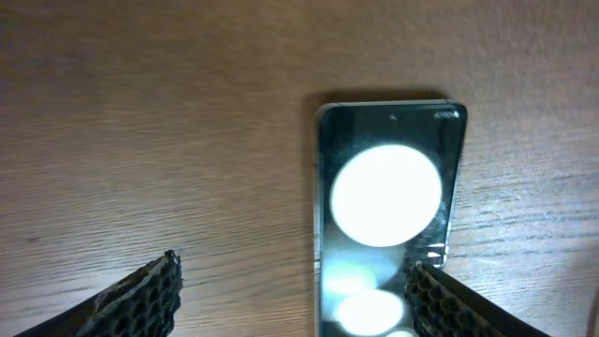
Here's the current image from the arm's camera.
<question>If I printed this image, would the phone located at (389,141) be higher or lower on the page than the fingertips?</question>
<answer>Higher.</answer>
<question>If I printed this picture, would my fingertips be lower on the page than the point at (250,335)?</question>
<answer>No.</answer>
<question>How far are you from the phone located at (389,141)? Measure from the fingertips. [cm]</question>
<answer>7.9 cm.</answer>
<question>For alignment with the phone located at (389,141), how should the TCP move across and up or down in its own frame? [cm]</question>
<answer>4.3 cm right, 2.1 cm up.</answer>
